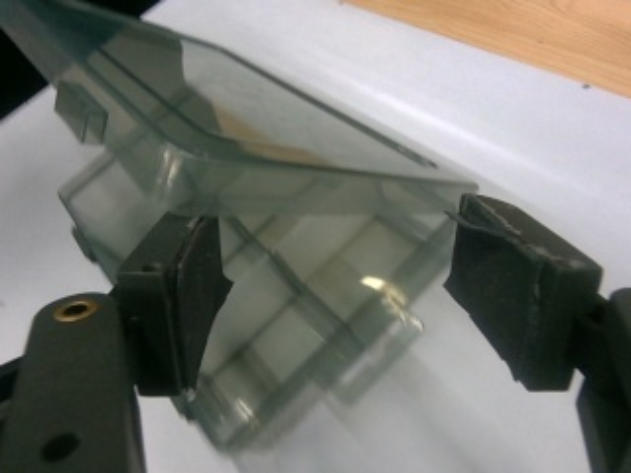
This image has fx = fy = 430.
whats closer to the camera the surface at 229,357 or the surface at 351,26 The surface at 229,357.
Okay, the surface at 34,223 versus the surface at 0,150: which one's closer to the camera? The surface at 34,223.
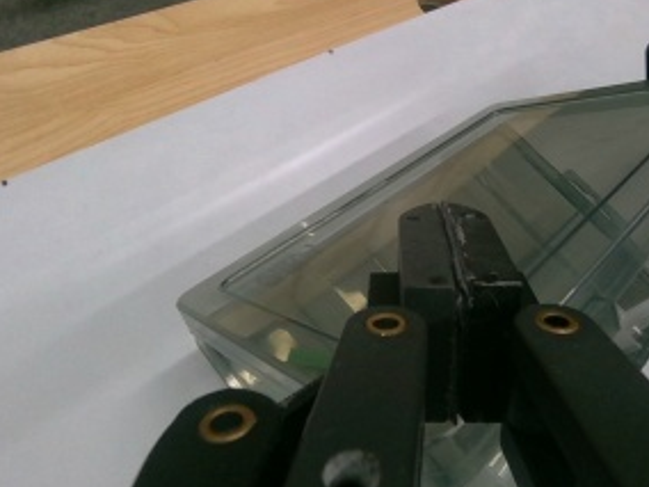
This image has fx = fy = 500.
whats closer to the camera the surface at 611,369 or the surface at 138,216 The surface at 611,369.
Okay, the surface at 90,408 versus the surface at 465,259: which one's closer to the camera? The surface at 465,259.
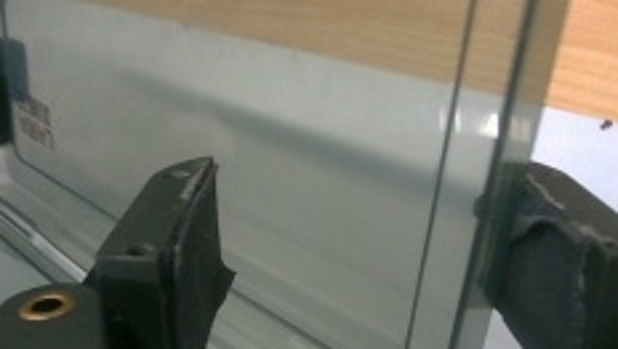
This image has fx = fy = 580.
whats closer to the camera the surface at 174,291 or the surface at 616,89 The surface at 174,291.
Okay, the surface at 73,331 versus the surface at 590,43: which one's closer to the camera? The surface at 73,331.
